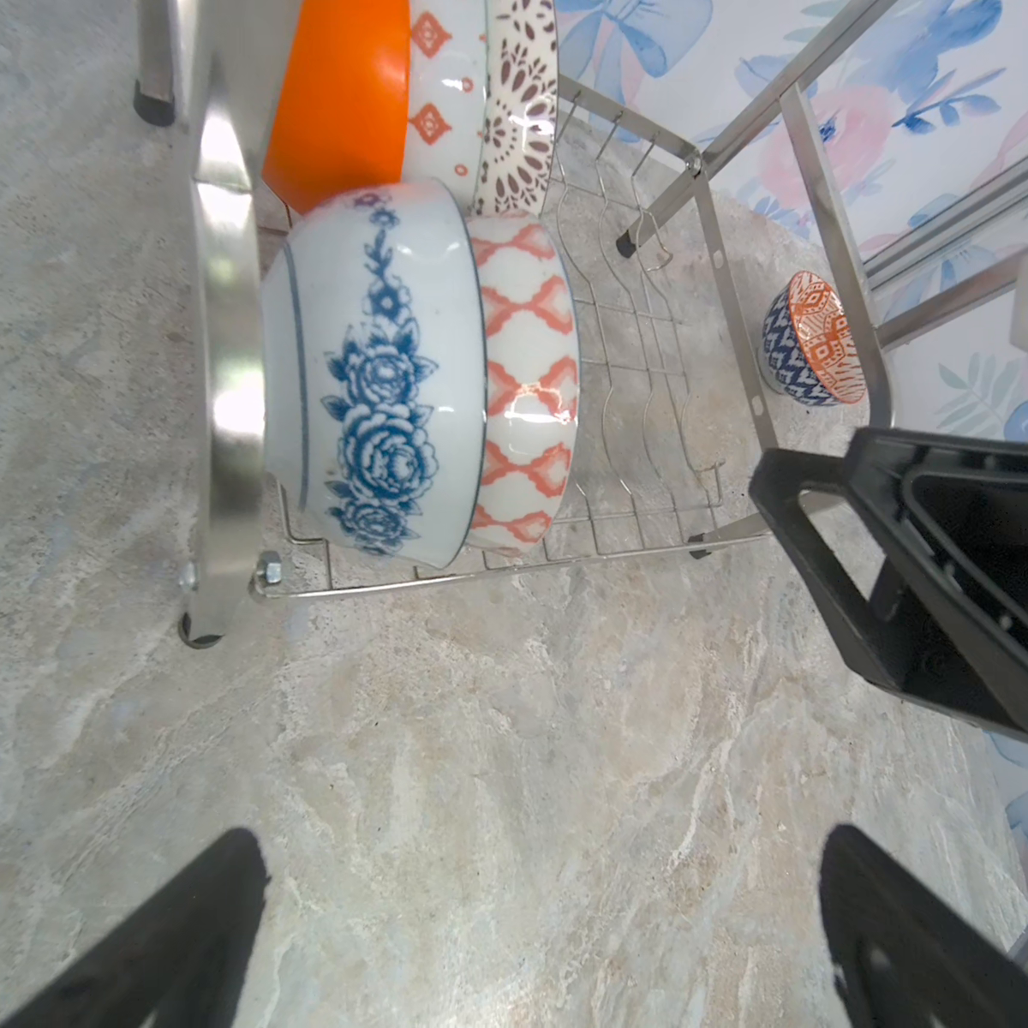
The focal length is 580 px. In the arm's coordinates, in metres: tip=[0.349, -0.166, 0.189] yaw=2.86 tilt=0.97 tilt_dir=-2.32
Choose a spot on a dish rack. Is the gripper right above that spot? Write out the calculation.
Dish rack: at (210, 44)
Spot straight below the gripper: (293, 804)
Error right in the image ≈ -0.069 m
Error up in the image ≈ 0.121 m
Image right, in the arm's axes = (cos(yaw), sin(yaw)) = (cos(2.86), sin(2.86)) = (-0.961, 0.278)
Image up, in the arm's axes = (-sin(yaw), cos(yaw)) = (-0.278, -0.961)
Move = error right × image right + error up × image up = -0.069 × (-0.961, 0.278) + 0.121 × (-0.278, -0.961) = (0.033, -0.135) m
Target = tip + move = (0.349, -0.166) + (0.033, -0.135) = (0.382, -0.301) m
Distance to move = √(0.033² + (-0.135)²) = 0.139 m
Lined up (within 0.02 m)? 0.139 ≥ 0.02, so no
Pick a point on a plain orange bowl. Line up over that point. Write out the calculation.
Plain orange bowl: at (342, 109)
Spot straight below the gripper: (293, 804)
Error right in the image ≈ -0.039 m, after correcting for the viewing angle (in raw pixels, the point is right of the landing spot)
Error up in the image ≈ 0.203 m
Image right, in the arm's axes = (cos(yaw), sin(yaw)) = (cos(2.86), sin(2.86)) = (-0.961, 0.278)
Image up, in the arm's axes = (-sin(yaw), cos(yaw)) = (-0.278, -0.961)
Move = error right × image right + error up × image up = -0.039 × (-0.961, 0.278) + 0.203 × (-0.278, -0.961) = (-0.019, -0.206) m
Target = tip + move = (0.349, -0.166) + (-0.019, -0.206) = (0.330, -0.372) m
Distance to move = √((-0.019)² + (-0.206)²) = 0.207 m
Lined up before the move (within 0.02 m)? 0.207 ≥ 0.02, so no
